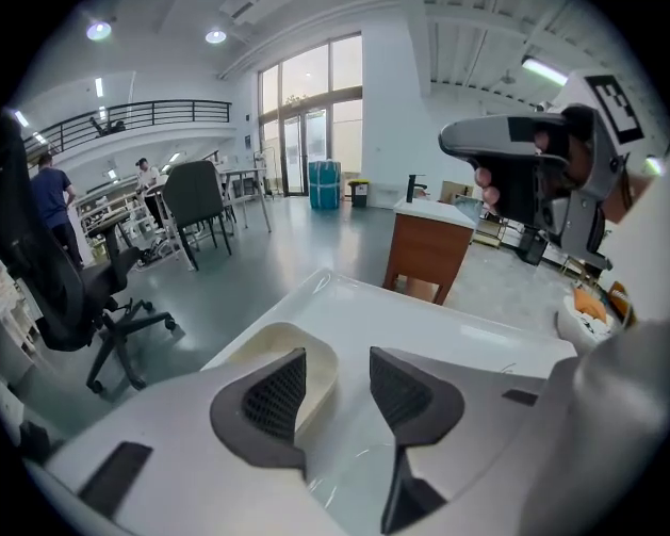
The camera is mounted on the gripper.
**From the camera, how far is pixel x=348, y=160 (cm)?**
336.5 centimeters

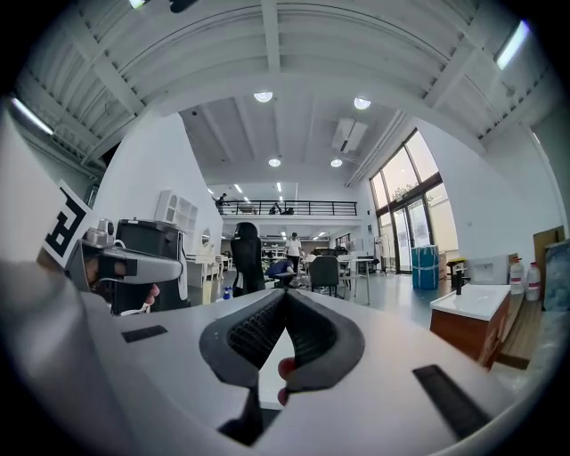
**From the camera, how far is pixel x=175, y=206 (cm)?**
228.3 centimeters

